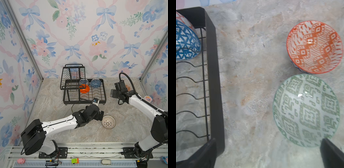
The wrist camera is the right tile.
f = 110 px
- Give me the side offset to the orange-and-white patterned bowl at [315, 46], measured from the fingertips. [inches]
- Right 4.7 inches
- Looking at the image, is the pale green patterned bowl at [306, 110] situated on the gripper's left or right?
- Right
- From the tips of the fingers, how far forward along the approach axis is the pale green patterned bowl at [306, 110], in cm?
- 12.7 centimetres
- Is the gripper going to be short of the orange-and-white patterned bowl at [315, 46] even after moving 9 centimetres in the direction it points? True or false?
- True
